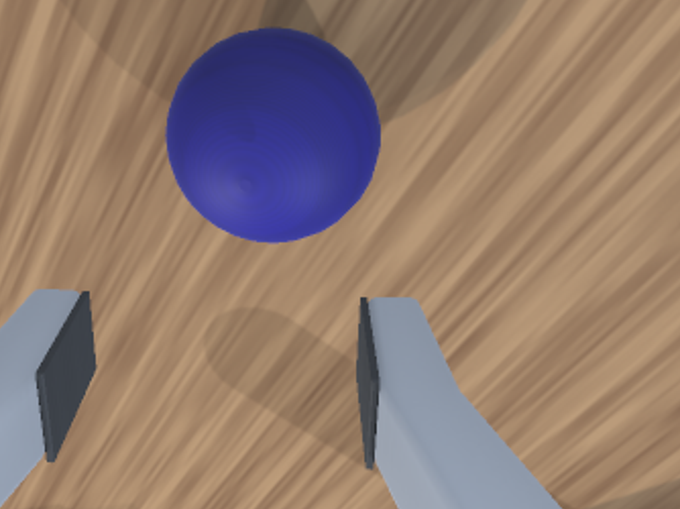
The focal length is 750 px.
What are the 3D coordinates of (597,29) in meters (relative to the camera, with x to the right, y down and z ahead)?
(0.047, -0.042, 0.140)

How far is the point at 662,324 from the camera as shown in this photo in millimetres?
172

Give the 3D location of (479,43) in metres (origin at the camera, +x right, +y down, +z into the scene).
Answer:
(0.027, -0.041, 0.144)

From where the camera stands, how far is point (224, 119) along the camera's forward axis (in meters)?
0.121

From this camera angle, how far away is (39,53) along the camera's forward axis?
160 mm

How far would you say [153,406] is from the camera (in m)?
0.214

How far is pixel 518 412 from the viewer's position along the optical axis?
193mm

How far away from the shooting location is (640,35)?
13.9cm

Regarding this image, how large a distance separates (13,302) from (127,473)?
6.6 centimetres

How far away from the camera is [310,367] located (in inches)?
7.73

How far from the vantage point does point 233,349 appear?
0.647 feet
